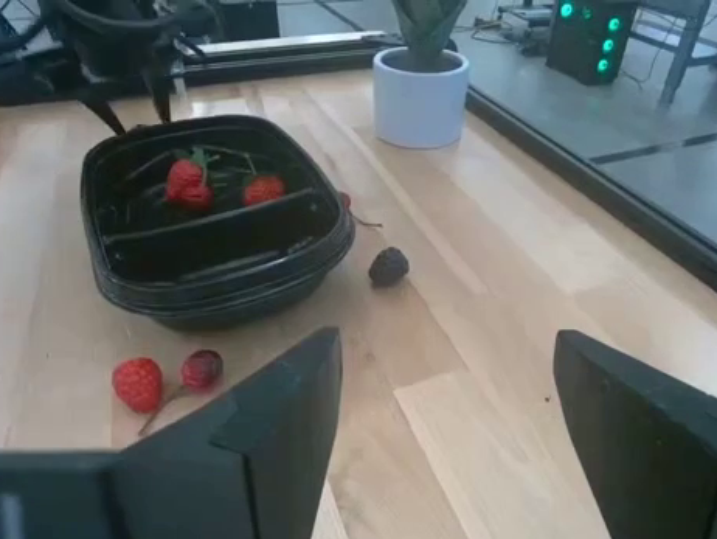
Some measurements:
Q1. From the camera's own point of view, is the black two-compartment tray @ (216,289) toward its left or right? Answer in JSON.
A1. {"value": "left"}

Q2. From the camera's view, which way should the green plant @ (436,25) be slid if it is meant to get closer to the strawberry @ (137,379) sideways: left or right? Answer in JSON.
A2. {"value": "left"}

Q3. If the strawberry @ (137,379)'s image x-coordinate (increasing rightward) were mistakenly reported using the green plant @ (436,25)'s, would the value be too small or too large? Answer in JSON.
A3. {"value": "too large"}

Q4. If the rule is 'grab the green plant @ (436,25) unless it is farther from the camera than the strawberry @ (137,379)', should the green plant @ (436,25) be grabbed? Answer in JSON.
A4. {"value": "no"}

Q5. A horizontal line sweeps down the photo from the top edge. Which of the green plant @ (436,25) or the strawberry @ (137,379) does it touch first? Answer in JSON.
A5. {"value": "the green plant"}

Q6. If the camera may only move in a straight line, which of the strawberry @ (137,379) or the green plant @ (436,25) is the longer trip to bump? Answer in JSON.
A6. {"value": "the green plant"}

